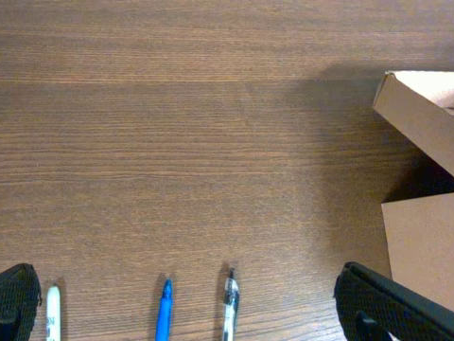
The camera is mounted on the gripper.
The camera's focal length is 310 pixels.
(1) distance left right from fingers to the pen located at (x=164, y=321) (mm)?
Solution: 26 millimetres to the left
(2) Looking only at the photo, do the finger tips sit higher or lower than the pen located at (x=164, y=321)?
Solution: higher
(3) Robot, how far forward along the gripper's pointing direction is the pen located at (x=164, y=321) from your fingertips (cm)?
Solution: 11.8 centimetres
